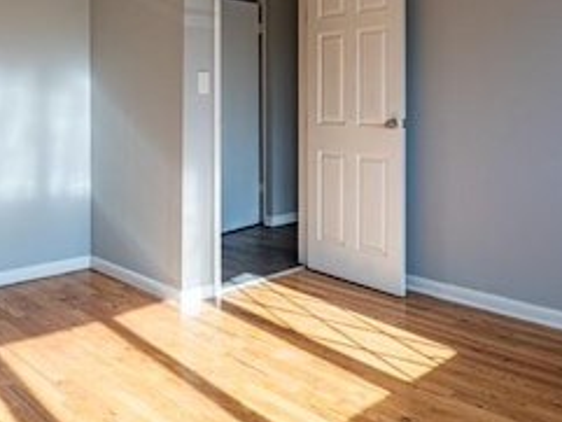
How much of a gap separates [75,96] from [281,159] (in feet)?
7.13

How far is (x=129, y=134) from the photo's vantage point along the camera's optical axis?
3908mm

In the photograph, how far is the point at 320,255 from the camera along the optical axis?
4323mm

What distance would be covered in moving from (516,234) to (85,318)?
241 cm

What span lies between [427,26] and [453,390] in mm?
2085

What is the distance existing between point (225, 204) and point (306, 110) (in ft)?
5.10

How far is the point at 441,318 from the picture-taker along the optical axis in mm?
3464

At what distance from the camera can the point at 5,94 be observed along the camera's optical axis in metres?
3.84

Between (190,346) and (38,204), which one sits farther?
(38,204)

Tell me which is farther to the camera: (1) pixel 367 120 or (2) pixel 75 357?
(1) pixel 367 120

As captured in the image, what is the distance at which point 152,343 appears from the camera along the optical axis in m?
3.16

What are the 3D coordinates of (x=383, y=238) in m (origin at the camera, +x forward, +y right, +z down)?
(3.87, 0.64, 0.14)

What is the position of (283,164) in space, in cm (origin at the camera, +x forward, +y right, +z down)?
(578, 3, -48)

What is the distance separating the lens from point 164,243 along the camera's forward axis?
3735 mm

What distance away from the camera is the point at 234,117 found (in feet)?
17.9

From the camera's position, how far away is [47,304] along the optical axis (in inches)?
145

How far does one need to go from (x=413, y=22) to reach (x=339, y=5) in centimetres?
53

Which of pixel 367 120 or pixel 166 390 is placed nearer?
pixel 166 390

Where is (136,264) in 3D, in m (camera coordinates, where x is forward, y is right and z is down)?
(4.00, -0.92, 0.30)

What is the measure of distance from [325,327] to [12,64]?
2553 mm

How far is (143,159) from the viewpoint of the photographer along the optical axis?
3814 mm
